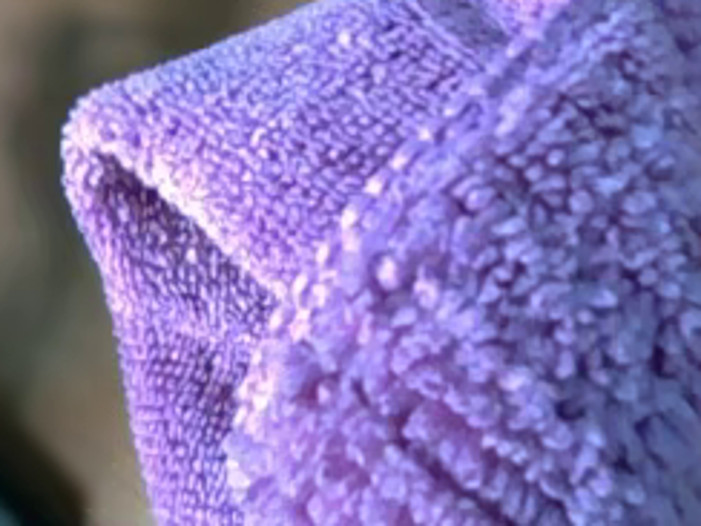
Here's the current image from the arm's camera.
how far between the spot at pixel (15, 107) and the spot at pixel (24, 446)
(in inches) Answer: 6.4 inches.
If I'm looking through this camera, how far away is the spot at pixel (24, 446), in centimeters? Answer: 42.7 centimeters.
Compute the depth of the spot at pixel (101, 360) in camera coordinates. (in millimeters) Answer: 413 millimeters.
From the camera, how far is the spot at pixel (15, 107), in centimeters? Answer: 47.4 centimeters.
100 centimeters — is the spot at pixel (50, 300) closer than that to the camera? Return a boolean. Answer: True
